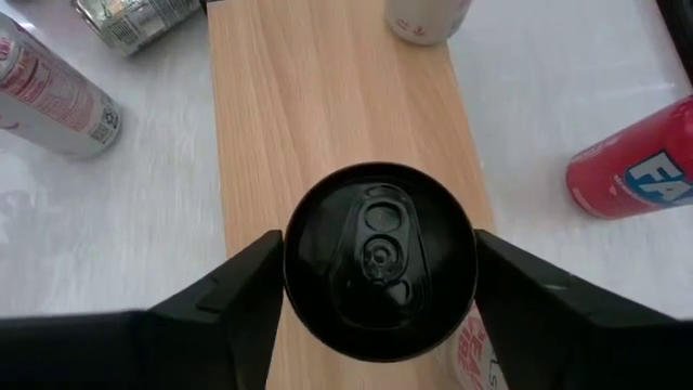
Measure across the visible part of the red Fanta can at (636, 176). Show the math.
Actual size ≈ 6.4 cm
Edges: (627, 128), (644, 213)
Size in pixels = √((644 − 627)² + (213 − 128)²) = 87 px
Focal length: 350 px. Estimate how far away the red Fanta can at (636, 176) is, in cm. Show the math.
Distance = focal length × actual size ÷ size in pixels = 350 × 6.4 ÷ 87 = 25.7 cm
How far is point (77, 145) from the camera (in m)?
0.280
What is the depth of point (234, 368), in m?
0.070
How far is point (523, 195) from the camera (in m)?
0.310
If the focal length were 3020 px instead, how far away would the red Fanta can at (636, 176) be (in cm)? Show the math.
Distance = focal length × actual size ÷ size in pixels = 3020 × 6.4 ÷ 87 = 222.2 cm
